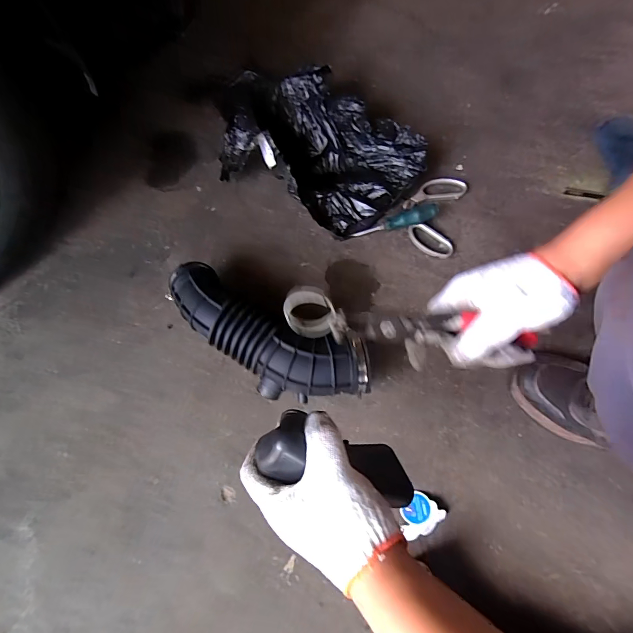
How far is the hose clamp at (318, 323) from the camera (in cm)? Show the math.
Edges: (283, 314), (345, 315)
True size parallel to the image plane ≈ 5.9 cm
Apparent size = √((345 - 283)² + (315 - 314)²) = 62 px
Focal length ≈ 360 px
Depth = focal length · true size / apparent size = 360 · 5.9 / 62 = 34.3 cm
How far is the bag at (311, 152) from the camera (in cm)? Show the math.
Edges: (224, 89), (416, 184)
True size parallel to the image plane ≈ 39.3 cm
Apparent size = √((416 - 224)² + (184 - 89)²) = 214 px
Depth = focal length · true size / apparent size = 360 · 39.3 / 214 = 66.1 cm
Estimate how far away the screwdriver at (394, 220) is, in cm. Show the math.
Edges: (349, 236), (438, 211)
True size parallel to the image plane ≈ 16.5 cm
Apparent size = √((438 - 349)² + (236 - 211)²) = 92 px
Depth = focal length · true size / apparent size = 360 · 16.5 / 92 = 64.6 cm
